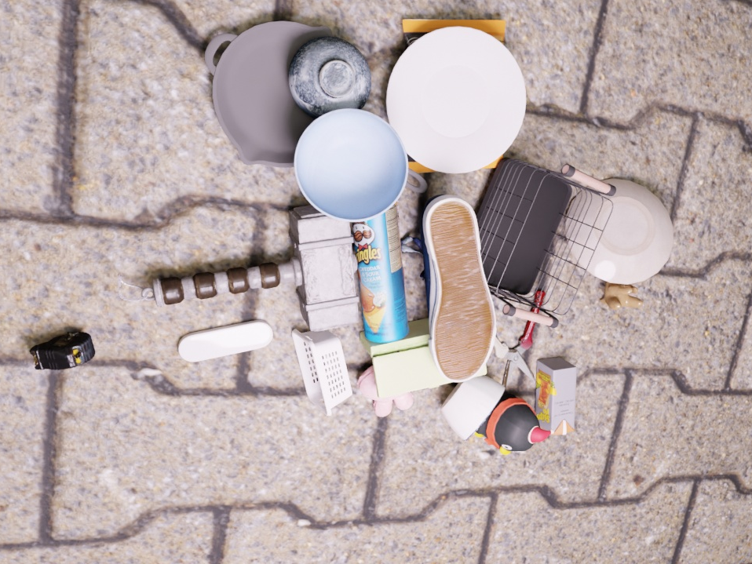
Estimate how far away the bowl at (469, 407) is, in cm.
121.8
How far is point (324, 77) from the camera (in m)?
0.936
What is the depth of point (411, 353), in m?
1.118
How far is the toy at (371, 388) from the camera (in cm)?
118.5
